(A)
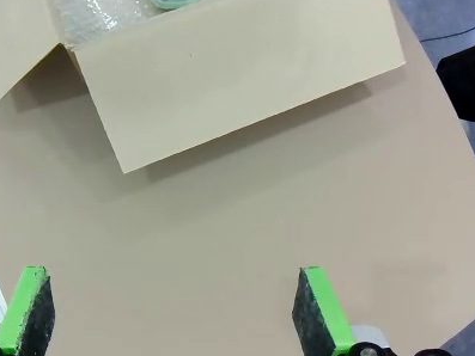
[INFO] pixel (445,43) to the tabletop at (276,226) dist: 1.516 metres
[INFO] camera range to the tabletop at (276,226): 0.474 metres
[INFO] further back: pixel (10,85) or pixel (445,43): Pixel (445,43)
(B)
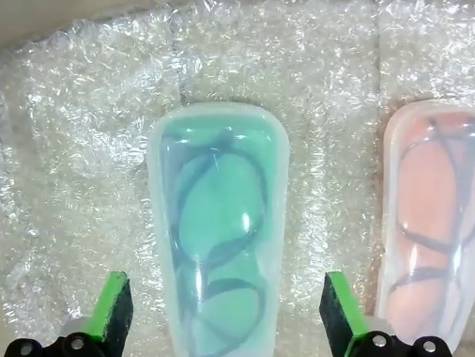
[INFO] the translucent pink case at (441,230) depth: 0.147 metres
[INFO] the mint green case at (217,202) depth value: 0.156 metres
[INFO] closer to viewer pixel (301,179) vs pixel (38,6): Pixel (38,6)
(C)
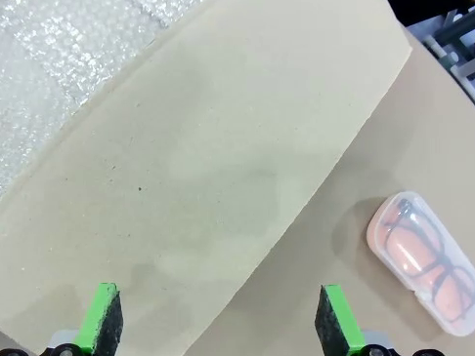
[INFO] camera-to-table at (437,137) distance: 0.308 metres
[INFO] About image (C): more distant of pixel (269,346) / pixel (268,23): Pixel (269,346)
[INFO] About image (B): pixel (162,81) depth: 0.153 metres
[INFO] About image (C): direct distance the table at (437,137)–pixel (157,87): 0.276 metres
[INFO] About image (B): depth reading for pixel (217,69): 0.150 metres
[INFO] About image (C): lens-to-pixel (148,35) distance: 0.248 metres
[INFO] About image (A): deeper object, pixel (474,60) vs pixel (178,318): Pixel (474,60)
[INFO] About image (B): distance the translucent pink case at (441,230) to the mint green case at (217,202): 0.112 metres
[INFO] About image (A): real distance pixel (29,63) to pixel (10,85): 0.040 metres
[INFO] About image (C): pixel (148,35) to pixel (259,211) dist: 0.157 metres
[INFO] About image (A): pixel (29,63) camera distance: 0.375 metres
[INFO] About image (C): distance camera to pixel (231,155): 0.184 metres
